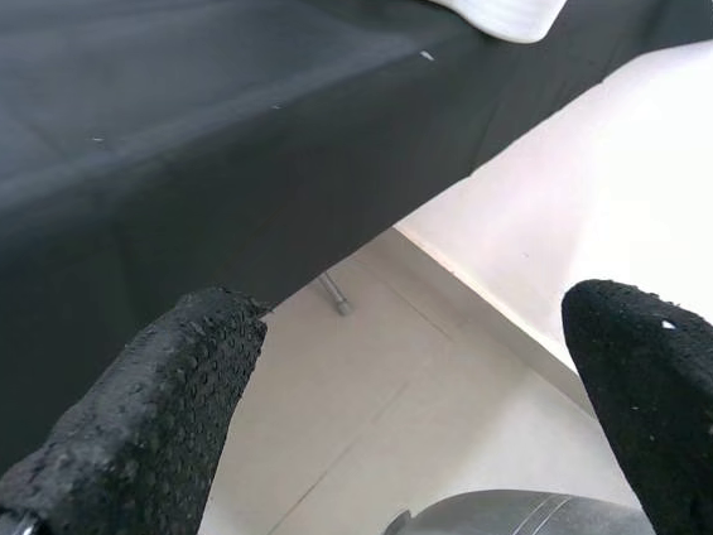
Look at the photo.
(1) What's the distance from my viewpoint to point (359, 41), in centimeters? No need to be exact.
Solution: 25 centimeters.
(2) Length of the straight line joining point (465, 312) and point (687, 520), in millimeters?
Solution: 1053 millimeters.
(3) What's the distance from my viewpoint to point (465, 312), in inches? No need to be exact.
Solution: 43 inches.
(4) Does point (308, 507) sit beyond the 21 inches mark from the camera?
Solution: Yes.
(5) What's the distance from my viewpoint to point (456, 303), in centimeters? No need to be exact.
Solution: 111 centimeters.
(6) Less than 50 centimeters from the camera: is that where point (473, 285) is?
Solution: No.
